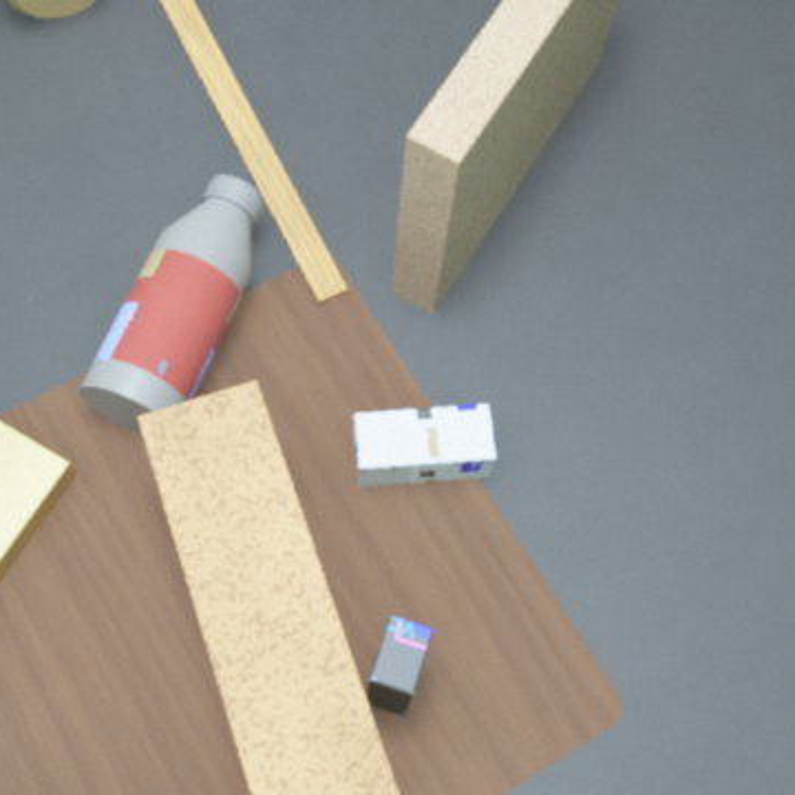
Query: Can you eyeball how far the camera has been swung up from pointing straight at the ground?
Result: About 22°
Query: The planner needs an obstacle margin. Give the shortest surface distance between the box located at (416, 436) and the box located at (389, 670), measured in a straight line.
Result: About 7.7 centimetres
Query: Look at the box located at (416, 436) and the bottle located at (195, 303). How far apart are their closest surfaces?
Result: About 7.6 centimetres
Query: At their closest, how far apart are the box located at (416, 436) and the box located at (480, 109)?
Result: About 6.2 centimetres
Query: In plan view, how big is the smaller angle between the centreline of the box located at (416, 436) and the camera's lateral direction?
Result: About 6°
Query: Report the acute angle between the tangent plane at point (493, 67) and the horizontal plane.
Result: About 0°
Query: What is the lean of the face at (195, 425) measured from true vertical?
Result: About 90°
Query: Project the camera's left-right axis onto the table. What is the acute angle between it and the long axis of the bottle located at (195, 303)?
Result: About 69°
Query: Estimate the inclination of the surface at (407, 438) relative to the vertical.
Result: About 90°
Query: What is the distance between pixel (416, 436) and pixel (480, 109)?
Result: About 15.5 centimetres
